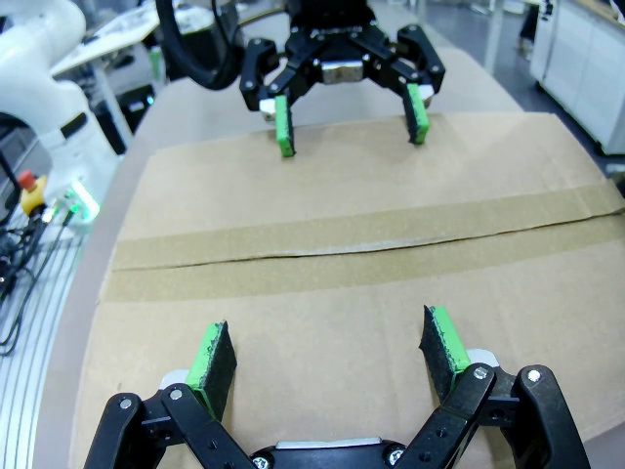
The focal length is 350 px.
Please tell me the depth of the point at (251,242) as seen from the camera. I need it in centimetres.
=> The point at (251,242) sits about 19.2 cm away.
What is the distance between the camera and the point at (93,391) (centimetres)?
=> Close to 14.2 cm.
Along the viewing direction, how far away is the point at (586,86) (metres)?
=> Maybe 1.492 m.
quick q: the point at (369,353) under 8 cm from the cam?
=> no
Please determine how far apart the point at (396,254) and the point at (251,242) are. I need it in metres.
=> roughly 0.077 m
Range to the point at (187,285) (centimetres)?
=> Estimated at 17.7 cm.
